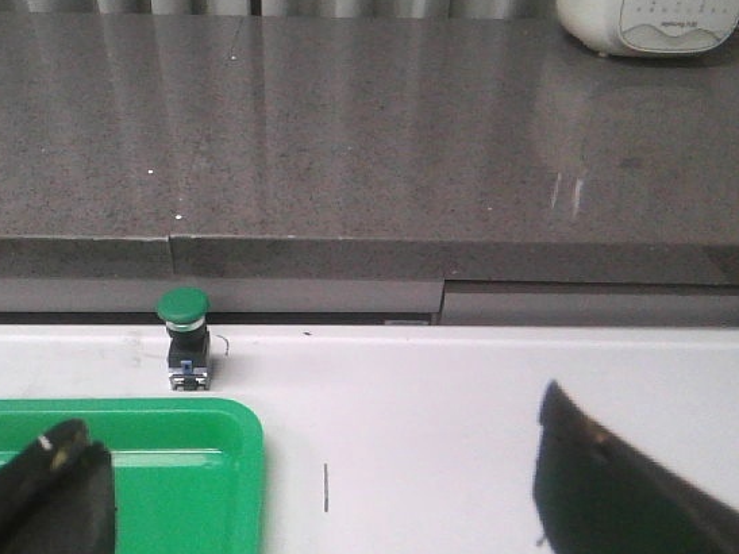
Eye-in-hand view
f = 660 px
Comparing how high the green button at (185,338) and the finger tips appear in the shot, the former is higher.
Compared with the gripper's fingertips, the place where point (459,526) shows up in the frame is lower.
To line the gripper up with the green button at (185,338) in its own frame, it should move 0.095 m to the left and 0.143 m down.
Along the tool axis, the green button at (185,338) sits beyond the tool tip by 0.350 m.
